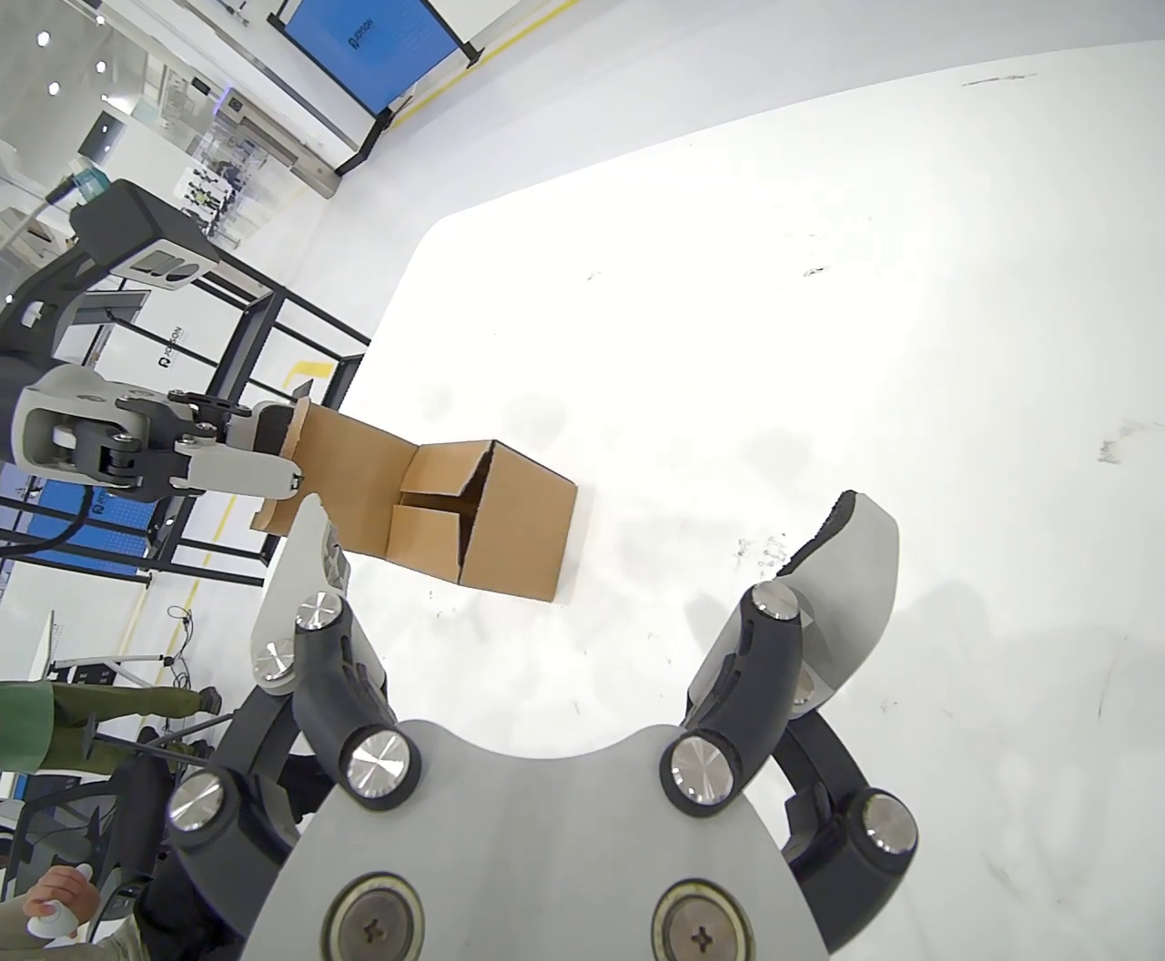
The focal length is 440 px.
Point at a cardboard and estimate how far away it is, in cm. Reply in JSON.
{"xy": [479, 515], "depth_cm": 24.5}
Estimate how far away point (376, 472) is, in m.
0.284
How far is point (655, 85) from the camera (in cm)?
162.8
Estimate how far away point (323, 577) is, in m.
0.095
